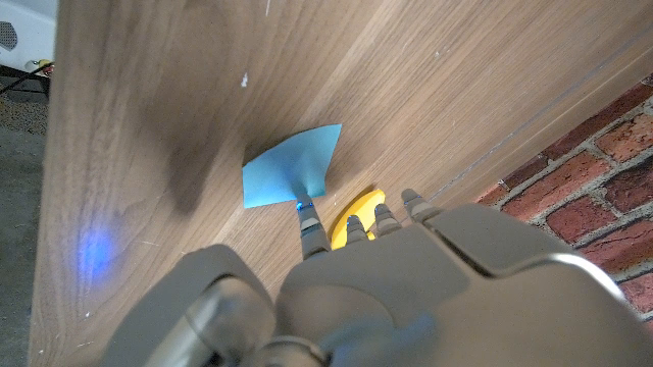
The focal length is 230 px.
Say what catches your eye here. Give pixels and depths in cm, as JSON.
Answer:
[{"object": "blue sticky note", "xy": [291, 166], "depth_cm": 18.5}]

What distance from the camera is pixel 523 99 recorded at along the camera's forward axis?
0.284 meters

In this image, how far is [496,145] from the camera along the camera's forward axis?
1.198 feet

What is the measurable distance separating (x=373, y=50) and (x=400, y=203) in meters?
0.273

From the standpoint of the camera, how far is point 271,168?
178 mm

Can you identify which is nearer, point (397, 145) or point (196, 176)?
point (196, 176)

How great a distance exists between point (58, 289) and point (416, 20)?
31.6cm

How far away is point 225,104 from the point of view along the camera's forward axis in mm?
126

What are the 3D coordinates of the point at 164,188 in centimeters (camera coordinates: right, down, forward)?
(-10.4, -0.1, 15.0)

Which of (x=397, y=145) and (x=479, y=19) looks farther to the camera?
(x=397, y=145)

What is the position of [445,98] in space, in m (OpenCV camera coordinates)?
(0.115, -0.078, 0.211)

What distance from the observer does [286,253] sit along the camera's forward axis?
326mm

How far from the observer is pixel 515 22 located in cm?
17.8

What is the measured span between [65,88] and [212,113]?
2.17 inches

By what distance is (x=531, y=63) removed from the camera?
23.0 cm

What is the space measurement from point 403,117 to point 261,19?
145 mm

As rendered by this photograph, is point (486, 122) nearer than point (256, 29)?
No

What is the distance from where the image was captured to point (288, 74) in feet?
0.422
